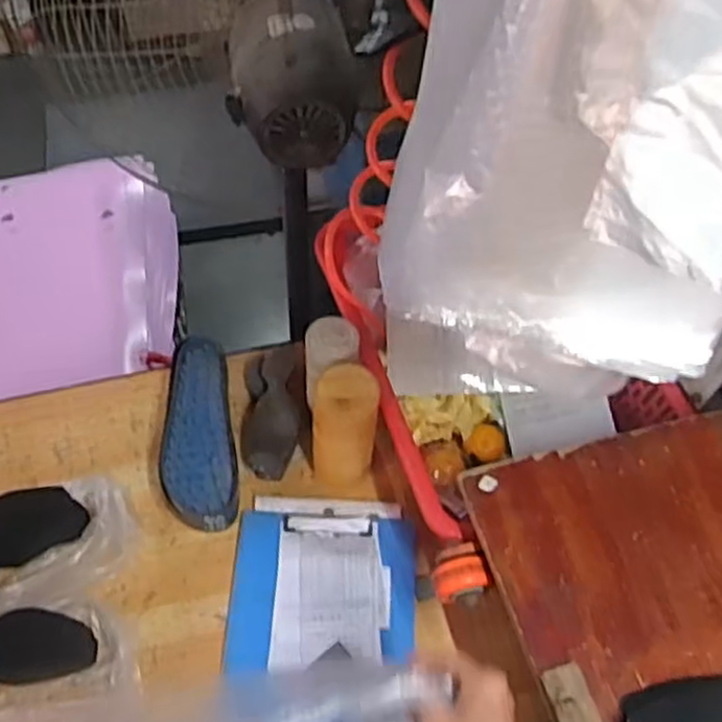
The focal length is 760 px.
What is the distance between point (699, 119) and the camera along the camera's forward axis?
11.66 inches

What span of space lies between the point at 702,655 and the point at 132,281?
141.0 cm

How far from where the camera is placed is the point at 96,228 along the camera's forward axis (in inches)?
71.96

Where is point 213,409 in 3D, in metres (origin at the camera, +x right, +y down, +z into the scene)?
(-0.201, 0.067, 1.011)

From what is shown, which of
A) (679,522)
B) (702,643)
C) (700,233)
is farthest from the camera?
(679,522)

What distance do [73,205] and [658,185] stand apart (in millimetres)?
1790

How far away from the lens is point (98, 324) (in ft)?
5.46

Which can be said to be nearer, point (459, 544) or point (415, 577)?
point (459, 544)

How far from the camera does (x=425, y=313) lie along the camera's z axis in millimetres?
506

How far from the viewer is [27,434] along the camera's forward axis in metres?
1.06

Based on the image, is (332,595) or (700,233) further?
(332,595)

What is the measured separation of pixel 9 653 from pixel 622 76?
86.1 cm

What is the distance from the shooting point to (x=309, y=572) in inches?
36.57

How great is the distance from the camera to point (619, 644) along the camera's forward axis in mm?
708

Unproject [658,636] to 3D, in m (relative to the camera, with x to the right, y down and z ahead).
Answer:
(0.273, 0.257, 0.714)

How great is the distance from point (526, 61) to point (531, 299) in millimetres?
151

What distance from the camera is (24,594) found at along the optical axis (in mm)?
833

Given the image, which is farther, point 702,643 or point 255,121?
point 255,121

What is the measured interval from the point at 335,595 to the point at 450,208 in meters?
0.60

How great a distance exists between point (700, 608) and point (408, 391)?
43.9 centimetres

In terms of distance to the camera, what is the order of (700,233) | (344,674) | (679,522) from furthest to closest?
(344,674) → (679,522) → (700,233)

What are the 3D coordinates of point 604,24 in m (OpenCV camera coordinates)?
(0.095, -0.132, 0.320)

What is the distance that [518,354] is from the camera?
0.62 meters
